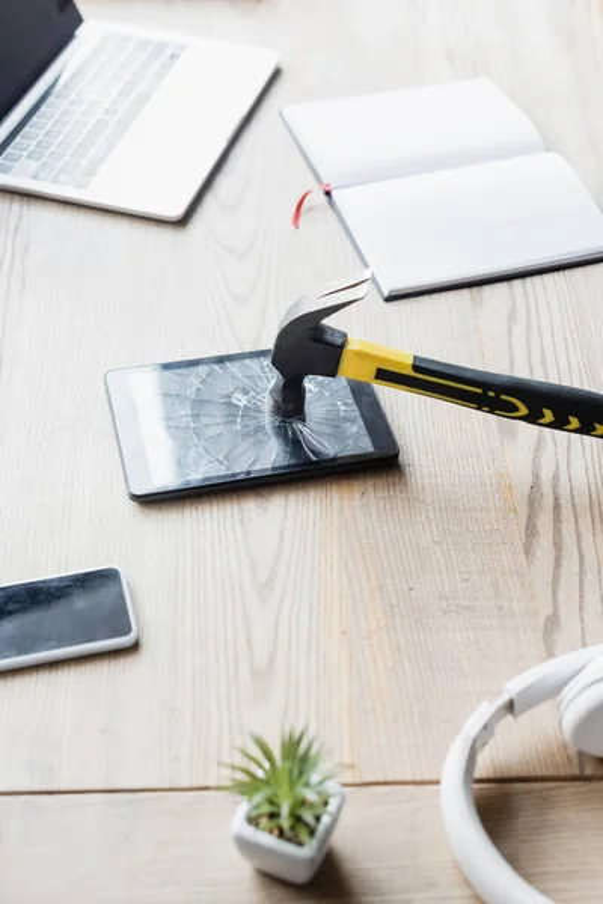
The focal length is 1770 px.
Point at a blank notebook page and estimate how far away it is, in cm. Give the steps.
Pixel: (409, 133)
Opposite edges: (297, 139), (529, 121)
Apparent span = sqrt((529 - 297)^2 + (139 - 121)^2) = 233 px
Real span: about 20.7 cm
Distance = focal length * real span / apparent span = 1770 * 20.7 / 233 = 157.2 cm
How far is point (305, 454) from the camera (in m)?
1.27
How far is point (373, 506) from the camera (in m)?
1.25
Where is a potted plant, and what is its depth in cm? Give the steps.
Pixel: (285, 806)
Opposite edges: (282, 736), (290, 882)
Apparent span = sqrt((290 - 282)^2 + (882 - 736)^2) = 146 px
Real span: about 8.5 cm
Distance = focal length * real span / apparent span = 1770 * 8.5 / 146 = 103.0 cm
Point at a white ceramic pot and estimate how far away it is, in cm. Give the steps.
Pixel: (285, 850)
Opposite edges: (243, 855), (333, 829)
Apparent span = sqrt((333 - 243)^2 + (855 - 829)^2) = 94 px
Real span: about 5.5 cm
Distance = focal length * real span / apparent span = 1770 * 5.5 / 94 = 103.6 cm
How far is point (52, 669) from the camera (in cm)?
114.7
